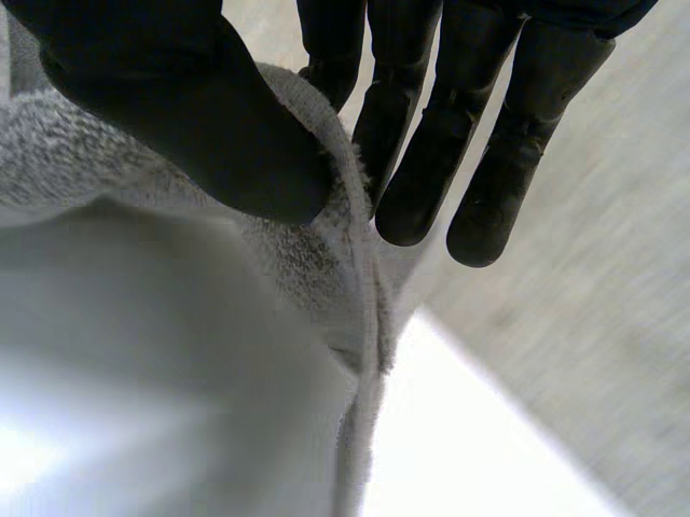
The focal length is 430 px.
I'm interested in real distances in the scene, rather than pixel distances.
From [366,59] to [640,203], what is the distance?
16.46 inches

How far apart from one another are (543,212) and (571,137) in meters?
0.094

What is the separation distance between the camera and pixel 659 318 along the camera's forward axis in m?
0.462

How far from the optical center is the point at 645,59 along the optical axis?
1.536 feet

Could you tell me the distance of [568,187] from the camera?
0.506 metres

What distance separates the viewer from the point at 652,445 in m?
0.465

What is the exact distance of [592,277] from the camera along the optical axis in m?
0.494

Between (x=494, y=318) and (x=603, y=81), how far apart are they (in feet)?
1.015

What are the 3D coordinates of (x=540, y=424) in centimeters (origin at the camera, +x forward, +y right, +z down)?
(52.1, 24.7, 21.0)

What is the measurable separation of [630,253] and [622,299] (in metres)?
0.053

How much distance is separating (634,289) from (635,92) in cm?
22.2

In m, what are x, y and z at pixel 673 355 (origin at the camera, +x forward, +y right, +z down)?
(0.455, 0.360, 0.110)

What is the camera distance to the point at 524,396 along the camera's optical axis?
53.1 cm

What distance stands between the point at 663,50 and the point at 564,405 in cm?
41.7

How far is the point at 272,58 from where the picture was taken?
0.735 metres

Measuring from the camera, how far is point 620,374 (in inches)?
18.89

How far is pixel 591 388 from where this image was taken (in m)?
0.495

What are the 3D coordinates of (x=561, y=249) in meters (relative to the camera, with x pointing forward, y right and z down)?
(0.511, 0.266, -0.007)
